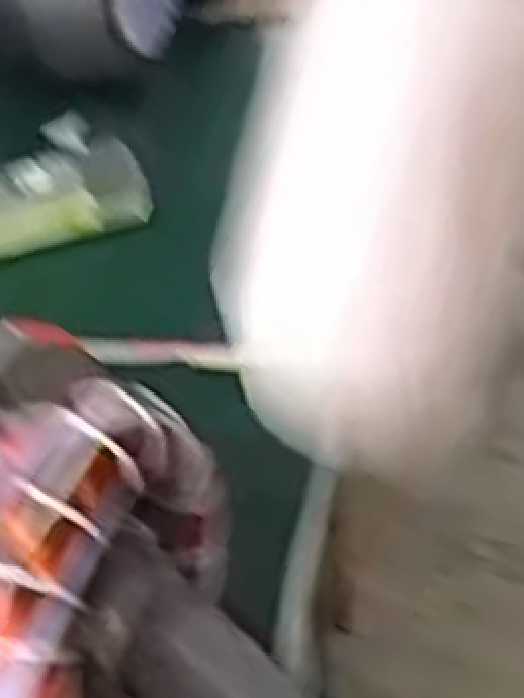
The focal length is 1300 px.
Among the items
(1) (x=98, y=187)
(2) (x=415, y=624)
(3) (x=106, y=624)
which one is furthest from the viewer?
(2) (x=415, y=624)

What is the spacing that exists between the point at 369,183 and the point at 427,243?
1.5cm

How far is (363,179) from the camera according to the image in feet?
0.730

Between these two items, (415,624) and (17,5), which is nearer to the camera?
(17,5)

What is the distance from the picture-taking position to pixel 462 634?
131.6cm

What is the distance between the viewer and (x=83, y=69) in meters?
0.827

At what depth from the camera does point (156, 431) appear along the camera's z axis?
366 millimetres

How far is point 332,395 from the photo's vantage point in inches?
9.45

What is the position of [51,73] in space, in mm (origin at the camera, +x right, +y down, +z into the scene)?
(-131, -171, 826)

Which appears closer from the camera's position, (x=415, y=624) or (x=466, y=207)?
(x=466, y=207)

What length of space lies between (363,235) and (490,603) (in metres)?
1.192

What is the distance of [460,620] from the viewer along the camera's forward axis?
1.334 meters

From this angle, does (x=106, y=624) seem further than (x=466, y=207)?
Yes

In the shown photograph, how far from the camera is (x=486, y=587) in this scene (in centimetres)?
139.0

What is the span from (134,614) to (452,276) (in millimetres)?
167

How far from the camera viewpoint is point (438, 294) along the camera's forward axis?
0.233m

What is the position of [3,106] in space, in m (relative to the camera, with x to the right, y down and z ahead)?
(-0.163, -0.152, 0.835)

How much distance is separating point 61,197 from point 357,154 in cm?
48.7

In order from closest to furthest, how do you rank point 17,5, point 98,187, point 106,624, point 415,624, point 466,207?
point 466,207 < point 106,624 < point 98,187 < point 17,5 < point 415,624

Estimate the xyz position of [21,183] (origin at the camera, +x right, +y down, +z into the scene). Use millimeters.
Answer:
(-125, -86, 684)

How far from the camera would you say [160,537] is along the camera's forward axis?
0.424 m

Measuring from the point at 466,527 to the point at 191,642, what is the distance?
1.241 m
